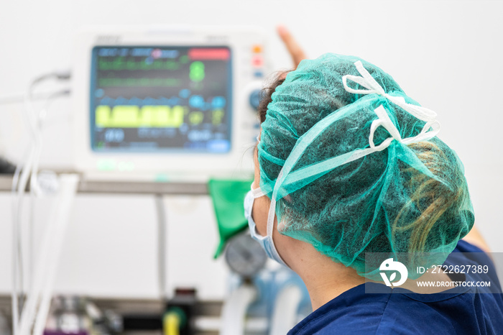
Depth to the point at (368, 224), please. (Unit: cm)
83.3

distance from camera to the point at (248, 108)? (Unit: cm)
116.9

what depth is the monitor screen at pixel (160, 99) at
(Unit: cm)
118.2

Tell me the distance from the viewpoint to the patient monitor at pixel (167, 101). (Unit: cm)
118.1

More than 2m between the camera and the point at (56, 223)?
no

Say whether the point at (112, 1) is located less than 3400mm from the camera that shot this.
yes

